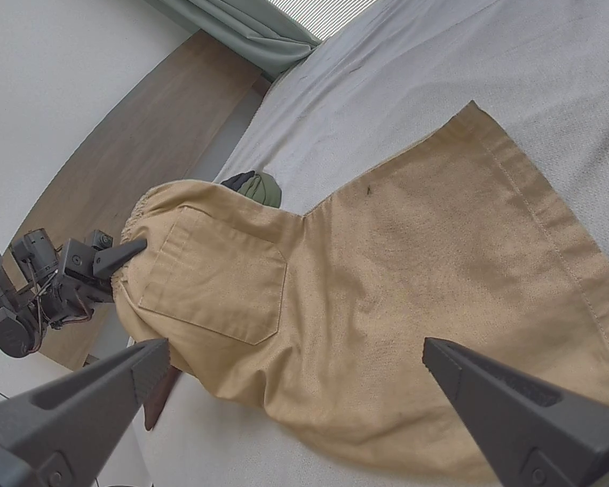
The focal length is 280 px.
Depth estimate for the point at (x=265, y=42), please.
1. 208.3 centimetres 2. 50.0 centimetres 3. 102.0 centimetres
3
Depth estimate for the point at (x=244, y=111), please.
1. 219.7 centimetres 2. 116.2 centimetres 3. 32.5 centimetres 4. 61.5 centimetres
2
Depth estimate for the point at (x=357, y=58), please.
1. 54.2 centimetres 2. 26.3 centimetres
1
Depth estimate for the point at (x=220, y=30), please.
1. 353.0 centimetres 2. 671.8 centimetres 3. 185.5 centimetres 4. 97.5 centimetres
4
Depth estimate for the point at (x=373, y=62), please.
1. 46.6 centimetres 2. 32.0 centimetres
1
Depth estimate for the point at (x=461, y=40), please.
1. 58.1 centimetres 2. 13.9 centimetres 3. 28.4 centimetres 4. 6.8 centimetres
3
